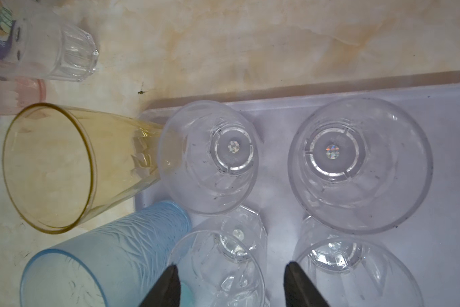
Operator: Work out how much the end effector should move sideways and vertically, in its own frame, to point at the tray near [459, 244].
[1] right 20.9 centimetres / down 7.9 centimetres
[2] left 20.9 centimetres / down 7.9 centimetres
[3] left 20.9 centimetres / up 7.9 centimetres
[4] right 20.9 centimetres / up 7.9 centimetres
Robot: [1]
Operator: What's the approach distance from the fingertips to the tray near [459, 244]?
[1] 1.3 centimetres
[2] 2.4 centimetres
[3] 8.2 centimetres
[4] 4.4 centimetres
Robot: [3]
